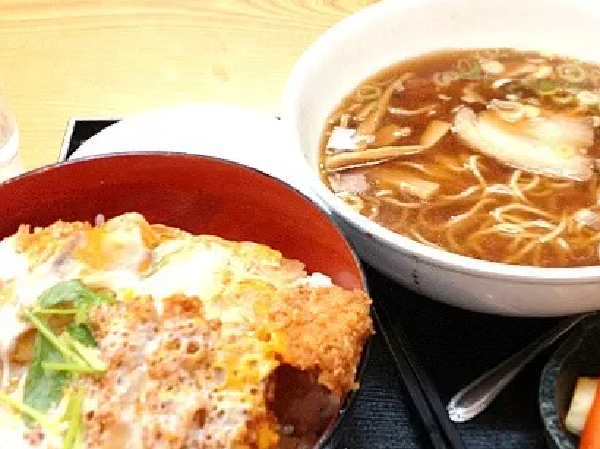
Operator: 29 cm: is the green leaf garnish @ (x=62, y=344) farther than that from the camera? (Y/N)
Robot: Y.
Operator: What depth does the camera see the spot at (x=157, y=410) at?
Robot: Approximately 47.1 cm.
Operator: For this image, is the camera closer to the spot at (x=411, y=386) or not, when compared with the spot at (x=239, y=54)? (Y/N)
Robot: Y.
Operator: If you measured straight from the green leaf garnish @ (x=62, y=344) to the spot at (x=411, y=386) with a ruler, what would you get?
Robot: Approximately 15.6 cm.
Operator: Say the depth of the spot at (x=229, y=423).
Robot: Approximately 46.9 cm.
Operator: Please determine how far apart the spot at (x=157, y=410) and the spot at (x=239, y=54) are.
Robot: Approximately 40.6 cm.
